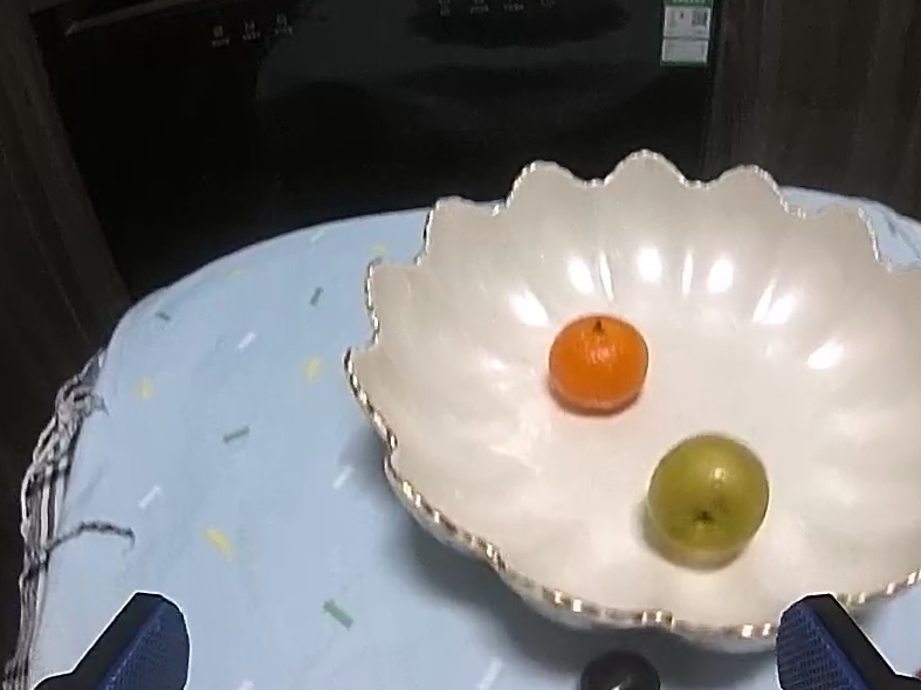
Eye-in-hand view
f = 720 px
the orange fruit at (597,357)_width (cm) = 4.6
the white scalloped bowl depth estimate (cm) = 36.5
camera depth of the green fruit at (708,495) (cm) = 25.2
